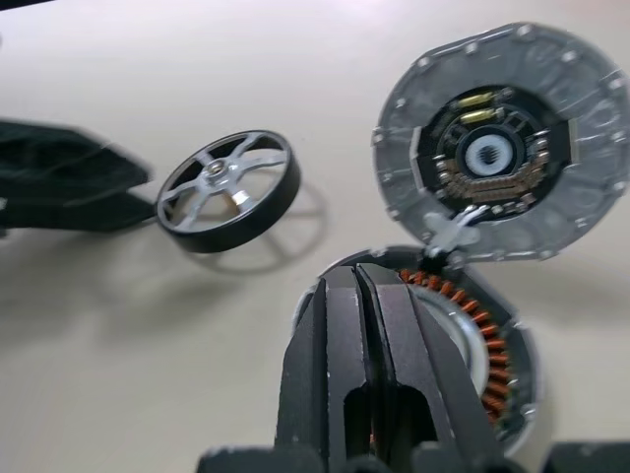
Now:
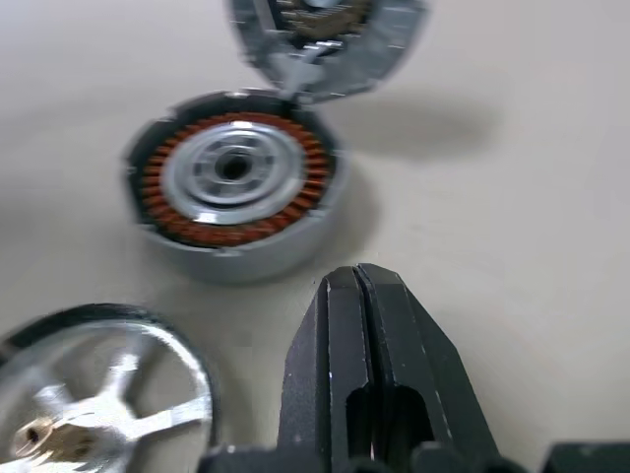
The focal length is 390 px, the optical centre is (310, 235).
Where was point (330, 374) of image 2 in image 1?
on the gripper
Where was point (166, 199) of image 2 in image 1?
hidden
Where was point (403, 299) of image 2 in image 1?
on the gripper
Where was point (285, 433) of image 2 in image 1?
on the gripper
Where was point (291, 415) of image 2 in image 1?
on the gripper
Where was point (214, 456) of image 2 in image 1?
on the gripper
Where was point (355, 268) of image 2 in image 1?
on the gripper
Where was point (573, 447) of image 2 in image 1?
on the gripper
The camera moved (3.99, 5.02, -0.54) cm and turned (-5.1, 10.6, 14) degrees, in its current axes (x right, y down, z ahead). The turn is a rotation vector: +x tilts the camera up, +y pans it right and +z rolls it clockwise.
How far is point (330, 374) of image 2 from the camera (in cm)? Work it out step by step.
Same point in image 1: it moves with the camera, so can't triangulate
Estimated depth ≈ 6.2 cm
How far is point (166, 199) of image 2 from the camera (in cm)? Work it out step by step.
Same point in image 1: hidden, so can't triangulate
Estimated depth ≈ 15.1 cm
